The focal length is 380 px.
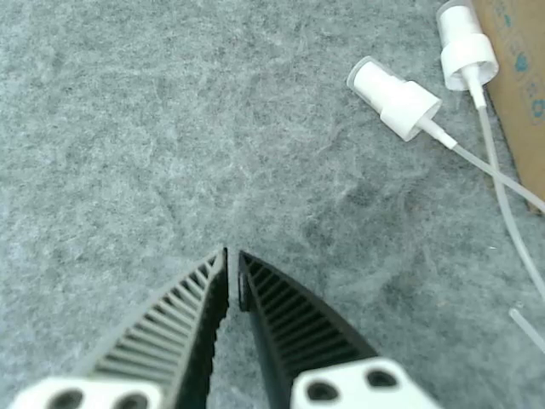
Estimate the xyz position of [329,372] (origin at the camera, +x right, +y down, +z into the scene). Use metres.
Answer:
(0.012, 0.034, 0.078)

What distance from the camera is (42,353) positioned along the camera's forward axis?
0.161 m

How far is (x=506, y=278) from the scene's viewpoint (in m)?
0.160

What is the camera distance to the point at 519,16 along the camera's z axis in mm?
175

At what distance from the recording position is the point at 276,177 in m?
0.183

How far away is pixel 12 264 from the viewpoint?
17.5cm

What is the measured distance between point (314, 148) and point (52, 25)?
0.172 m

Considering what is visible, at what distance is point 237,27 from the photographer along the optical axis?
214 mm

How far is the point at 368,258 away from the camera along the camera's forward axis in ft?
0.547

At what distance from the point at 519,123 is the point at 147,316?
0.581 ft

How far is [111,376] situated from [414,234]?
13.2cm

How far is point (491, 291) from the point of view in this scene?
0.158 m

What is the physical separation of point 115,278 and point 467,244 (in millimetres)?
154

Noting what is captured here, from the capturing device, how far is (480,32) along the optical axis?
19.1cm

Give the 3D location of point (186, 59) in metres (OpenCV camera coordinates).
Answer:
(-0.047, -0.081, 0.210)

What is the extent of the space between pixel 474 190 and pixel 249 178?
0.340ft

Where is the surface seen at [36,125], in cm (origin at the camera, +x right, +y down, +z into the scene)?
(-12.3, -4.3, 20.1)

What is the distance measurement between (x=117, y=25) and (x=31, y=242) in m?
0.130
